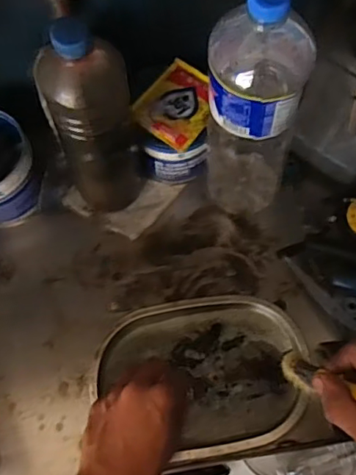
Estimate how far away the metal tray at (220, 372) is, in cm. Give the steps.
Edge pixels: (90, 396), (306, 396)
True size ≈ 22.4 cm
Size in pixels = 306 - 90 = 216 px
Focal length ≈ 550 px
Depth = focal length · true size / size in pixels = 550 · 22.4 / 216 = 57.0 cm
